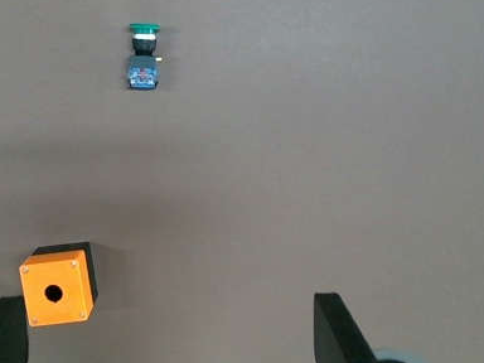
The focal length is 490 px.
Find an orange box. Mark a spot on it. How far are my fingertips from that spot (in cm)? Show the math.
Where the fingertips would meet: pixel (171, 303), depth ≈ 16.4 cm
Orange box: pixel (58, 284), depth ≈ 58.9 cm
Forward = object depth − fingertip depth = 58.9 − 16.4 = 42.5 cm
Right of the fingertips ≈ -16.5 cm
Down from the fingertips ≈ 13.3 cm
Distance = √(forward² + right² + down²) = √(42.5² + (-16.5)² + 13.3²) = 47.5 cm
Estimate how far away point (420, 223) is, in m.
0.64
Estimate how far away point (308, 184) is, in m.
0.63
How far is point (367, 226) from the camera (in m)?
0.64
